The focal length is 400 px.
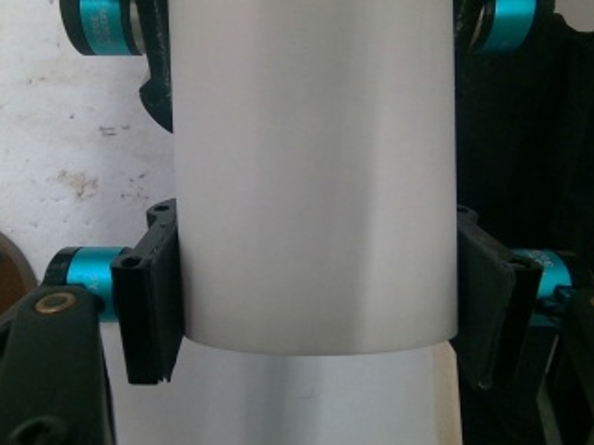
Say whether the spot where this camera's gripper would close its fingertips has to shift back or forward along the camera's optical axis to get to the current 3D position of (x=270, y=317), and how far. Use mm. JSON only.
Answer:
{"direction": "back", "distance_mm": 42}

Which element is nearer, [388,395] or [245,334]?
[245,334]

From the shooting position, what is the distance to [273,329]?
0.235 ft

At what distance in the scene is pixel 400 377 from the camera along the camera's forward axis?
0.194 metres

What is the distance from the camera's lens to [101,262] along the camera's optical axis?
0.075 meters

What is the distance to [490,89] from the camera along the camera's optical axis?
12.39 inches

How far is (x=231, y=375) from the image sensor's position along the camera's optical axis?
188 millimetres

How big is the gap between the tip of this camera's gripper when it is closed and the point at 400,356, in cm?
11.1

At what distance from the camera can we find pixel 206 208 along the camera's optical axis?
0.074m

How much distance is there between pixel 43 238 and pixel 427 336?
18.9 centimetres

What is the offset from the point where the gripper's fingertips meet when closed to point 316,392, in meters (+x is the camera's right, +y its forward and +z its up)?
(0.007, 0.076, -0.073)

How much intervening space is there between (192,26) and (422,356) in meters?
0.179

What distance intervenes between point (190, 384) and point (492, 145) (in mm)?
274

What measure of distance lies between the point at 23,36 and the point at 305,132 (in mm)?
219

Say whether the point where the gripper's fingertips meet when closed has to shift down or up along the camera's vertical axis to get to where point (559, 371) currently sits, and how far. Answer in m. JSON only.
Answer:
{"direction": "down", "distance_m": 0.018}

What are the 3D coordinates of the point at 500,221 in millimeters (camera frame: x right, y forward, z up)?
(154, 316, 1)

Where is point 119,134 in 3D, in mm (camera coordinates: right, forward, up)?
(-92, 202, 46)

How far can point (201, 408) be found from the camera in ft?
0.606

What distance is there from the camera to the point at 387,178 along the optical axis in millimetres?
72

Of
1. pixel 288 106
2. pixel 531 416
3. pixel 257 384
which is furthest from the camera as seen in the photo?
pixel 531 416

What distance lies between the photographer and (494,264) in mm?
76

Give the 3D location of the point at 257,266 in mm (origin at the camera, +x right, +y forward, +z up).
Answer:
(-7, 71, -8)

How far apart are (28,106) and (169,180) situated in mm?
85

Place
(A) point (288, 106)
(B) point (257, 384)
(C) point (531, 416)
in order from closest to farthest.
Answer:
(A) point (288, 106)
(B) point (257, 384)
(C) point (531, 416)

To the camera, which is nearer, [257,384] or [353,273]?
[353,273]

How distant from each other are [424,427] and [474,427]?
0.167 meters

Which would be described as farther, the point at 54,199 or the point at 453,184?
the point at 54,199
